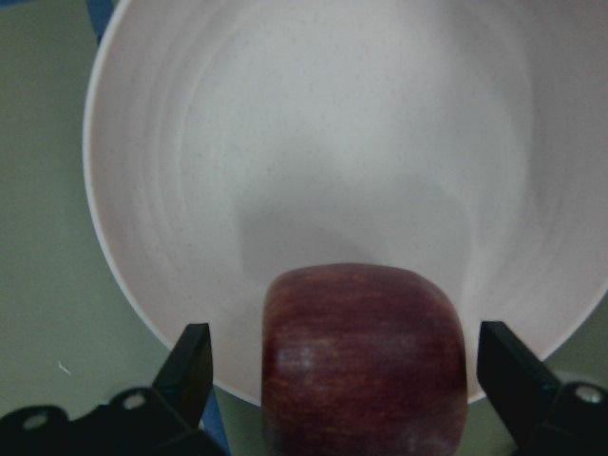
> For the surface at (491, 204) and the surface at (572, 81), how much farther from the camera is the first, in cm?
about 2.6 cm
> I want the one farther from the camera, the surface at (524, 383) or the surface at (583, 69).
the surface at (583, 69)
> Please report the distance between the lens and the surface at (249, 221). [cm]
about 18.7 cm
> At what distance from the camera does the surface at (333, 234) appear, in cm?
about 18.9 cm
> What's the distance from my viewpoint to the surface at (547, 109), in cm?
about 16.5 cm
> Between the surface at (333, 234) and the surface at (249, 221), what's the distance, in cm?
about 3.6 cm
